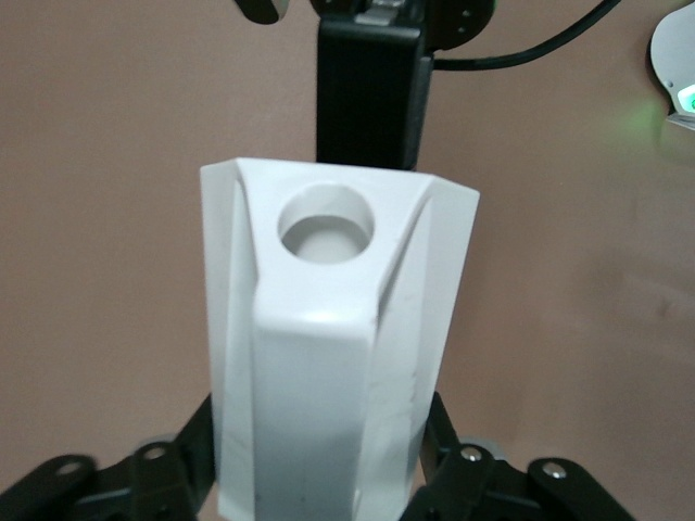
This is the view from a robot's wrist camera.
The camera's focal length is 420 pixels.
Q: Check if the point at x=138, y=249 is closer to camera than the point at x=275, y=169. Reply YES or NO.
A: NO
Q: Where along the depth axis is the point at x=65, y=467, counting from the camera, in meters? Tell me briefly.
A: The depth is 0.102 meters.
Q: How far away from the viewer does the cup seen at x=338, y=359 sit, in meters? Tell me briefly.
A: 0.089 meters.
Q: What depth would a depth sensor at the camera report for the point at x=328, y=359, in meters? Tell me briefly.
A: The point at x=328, y=359 sits about 0.089 meters away.
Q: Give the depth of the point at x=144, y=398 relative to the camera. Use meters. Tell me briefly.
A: I'd say 0.489 meters.
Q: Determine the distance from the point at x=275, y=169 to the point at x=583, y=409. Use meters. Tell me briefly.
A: Around 0.607 meters, point to point.
